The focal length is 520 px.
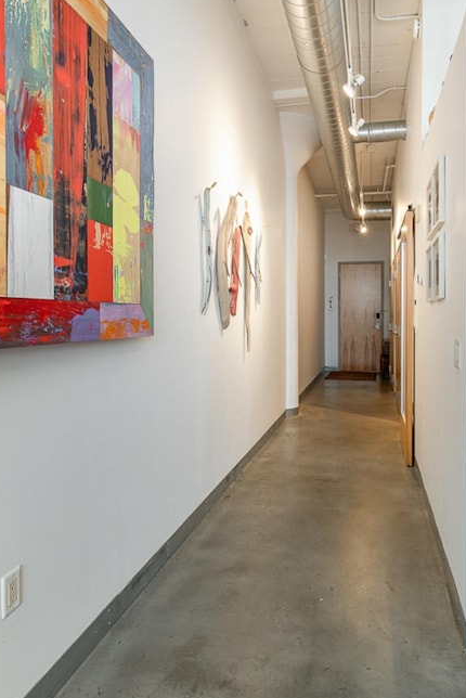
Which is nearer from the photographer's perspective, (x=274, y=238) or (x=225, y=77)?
(x=225, y=77)

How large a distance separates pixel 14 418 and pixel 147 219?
43.0 inches

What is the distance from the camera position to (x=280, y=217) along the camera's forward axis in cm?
580

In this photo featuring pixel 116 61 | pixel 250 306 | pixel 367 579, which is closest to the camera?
pixel 116 61

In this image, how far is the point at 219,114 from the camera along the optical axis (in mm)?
3489

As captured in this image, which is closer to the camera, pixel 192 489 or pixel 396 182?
pixel 192 489

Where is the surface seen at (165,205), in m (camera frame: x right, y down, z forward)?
(-0.33, -0.72, 2.60)

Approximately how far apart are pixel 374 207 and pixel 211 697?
27.5 ft

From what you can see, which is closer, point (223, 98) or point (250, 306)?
point (223, 98)

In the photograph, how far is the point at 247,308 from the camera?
14.1 ft

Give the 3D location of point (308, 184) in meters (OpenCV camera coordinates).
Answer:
(1.17, -2.54, 7.92)

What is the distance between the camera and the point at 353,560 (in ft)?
8.69

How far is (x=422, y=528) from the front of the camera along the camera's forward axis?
299 centimetres

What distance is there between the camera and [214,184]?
337 cm

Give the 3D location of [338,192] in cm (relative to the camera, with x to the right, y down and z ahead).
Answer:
(140, -207, 673)

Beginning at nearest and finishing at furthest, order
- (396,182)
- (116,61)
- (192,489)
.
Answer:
(116,61) < (192,489) < (396,182)

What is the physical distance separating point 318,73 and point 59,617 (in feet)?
11.3

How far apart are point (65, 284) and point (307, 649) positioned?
1.58 metres

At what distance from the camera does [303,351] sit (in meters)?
7.51

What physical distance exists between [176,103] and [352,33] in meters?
2.22

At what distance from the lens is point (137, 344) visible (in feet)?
7.72

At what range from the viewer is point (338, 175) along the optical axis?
5866 millimetres

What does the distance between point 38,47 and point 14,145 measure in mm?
330
